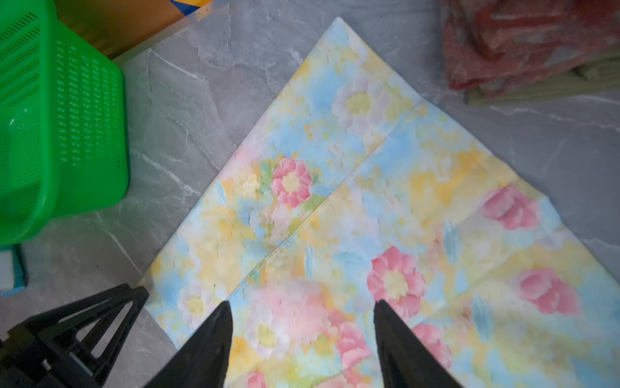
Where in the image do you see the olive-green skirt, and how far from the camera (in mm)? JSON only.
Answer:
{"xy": [537, 89], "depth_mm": 160}

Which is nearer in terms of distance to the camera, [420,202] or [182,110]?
[420,202]

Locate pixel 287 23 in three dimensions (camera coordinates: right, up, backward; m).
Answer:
(-0.016, 0.169, -0.239)

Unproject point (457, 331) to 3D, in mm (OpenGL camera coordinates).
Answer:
(124, -108, -174)

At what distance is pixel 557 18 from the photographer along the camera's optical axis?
0.12m

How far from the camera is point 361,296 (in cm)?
19.9

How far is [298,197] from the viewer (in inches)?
8.81

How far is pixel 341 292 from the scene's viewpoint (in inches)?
8.06

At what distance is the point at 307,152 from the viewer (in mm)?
223

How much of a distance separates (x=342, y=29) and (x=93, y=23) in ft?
1.14

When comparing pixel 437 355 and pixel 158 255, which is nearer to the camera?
pixel 437 355

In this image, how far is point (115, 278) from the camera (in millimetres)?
306

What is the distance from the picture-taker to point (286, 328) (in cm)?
22.0

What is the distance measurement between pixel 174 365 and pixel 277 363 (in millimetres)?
199

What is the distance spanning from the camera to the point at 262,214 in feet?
0.77

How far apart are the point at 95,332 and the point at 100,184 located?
6.07 inches

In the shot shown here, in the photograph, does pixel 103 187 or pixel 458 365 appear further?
pixel 103 187

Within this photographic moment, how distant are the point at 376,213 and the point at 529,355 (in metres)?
0.14
